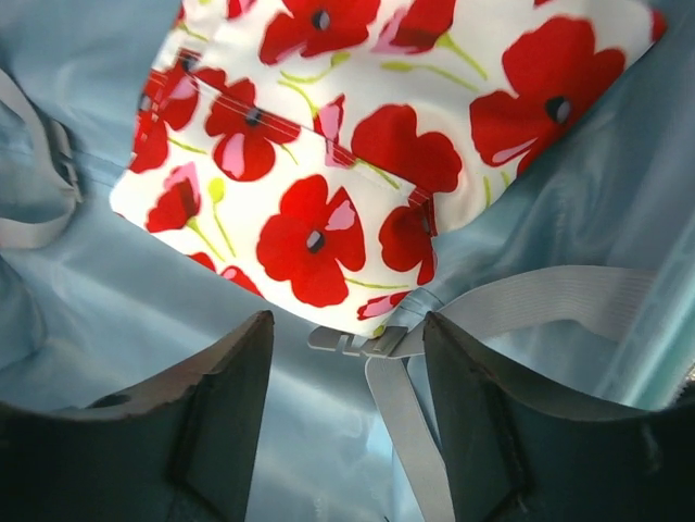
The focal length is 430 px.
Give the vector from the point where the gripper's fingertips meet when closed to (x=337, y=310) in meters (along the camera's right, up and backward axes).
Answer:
(-0.005, -0.002, -0.054)

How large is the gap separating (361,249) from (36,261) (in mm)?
287

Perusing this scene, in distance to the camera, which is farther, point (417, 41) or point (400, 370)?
point (400, 370)

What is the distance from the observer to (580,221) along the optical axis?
158 millimetres

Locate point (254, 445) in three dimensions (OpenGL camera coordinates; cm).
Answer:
(-2.8, -5.1, -12.1)

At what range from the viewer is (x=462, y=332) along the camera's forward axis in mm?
120

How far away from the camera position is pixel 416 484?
0.721 feet

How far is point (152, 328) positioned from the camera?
306mm

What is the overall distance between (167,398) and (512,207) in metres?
0.155

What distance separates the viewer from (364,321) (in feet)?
0.674

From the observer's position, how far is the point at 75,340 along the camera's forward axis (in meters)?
0.344

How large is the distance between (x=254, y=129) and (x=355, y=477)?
0.707 feet

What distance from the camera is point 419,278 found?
185mm

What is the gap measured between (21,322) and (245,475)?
35.3 cm

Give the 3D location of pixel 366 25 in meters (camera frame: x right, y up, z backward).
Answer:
(0.007, 0.113, -0.200)

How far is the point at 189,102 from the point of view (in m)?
0.227

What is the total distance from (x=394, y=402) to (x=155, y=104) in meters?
0.218

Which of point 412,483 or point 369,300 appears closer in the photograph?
point 369,300

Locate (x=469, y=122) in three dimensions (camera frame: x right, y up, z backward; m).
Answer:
(0.047, 0.057, -0.168)

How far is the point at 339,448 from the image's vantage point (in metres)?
0.266

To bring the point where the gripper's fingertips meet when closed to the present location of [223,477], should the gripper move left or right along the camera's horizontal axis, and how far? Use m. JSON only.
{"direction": "left", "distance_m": 0.026}

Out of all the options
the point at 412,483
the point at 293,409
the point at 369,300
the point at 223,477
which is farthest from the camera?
the point at 293,409

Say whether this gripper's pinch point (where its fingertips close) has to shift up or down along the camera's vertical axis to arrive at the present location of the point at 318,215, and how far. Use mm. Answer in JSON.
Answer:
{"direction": "up", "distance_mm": 42}

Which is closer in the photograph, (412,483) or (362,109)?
(362,109)

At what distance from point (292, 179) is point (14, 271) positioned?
28.6 centimetres

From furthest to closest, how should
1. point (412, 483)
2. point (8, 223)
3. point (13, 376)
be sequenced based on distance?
point (13, 376), point (8, 223), point (412, 483)

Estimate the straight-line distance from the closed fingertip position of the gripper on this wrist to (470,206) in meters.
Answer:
0.071
